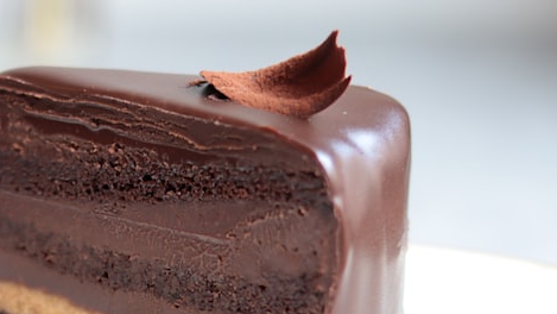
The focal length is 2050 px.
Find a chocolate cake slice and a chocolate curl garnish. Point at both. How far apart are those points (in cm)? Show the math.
Chocolate cake slice: pixel (192, 234), depth ≈ 46.7 cm
Chocolate curl garnish: pixel (290, 82), depth ≈ 46.3 cm
Gap in the image plane ≈ 4.1 cm
Depth gap = 46.7 - 46.3 = 0.4 cm
Straight-line distance = √(gap in the image plane² + depth gap²) = √(4.1² + 0.4²) = 4.1 cm
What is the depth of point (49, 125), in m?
0.480
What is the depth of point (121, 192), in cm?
47.5
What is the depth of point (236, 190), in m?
0.455
